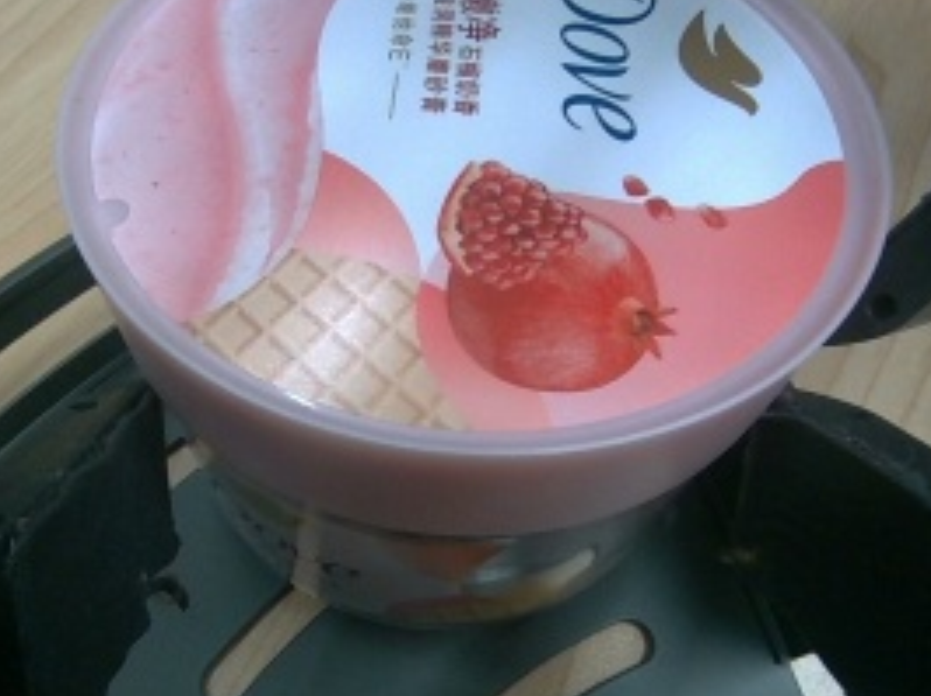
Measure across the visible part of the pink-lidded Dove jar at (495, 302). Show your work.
Physical span ≈ 6.9 cm
Endpoints: (110, 302), (852, 302)
Span in pixels = 852 − 110 = 742 px
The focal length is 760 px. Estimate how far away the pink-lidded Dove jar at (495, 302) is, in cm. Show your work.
Depth = focal length × physical span ÷ span in pixels = 760 × 6.9 ÷ 742 = 7.1 cm
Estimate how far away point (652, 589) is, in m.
0.143
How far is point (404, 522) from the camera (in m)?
0.074
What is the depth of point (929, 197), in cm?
8.7
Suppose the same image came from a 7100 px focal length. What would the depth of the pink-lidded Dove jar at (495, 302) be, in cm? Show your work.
Depth = focal length × physical span ÷ span in pixels = 7100 × 6.9 ÷ 742 = 66.0 cm
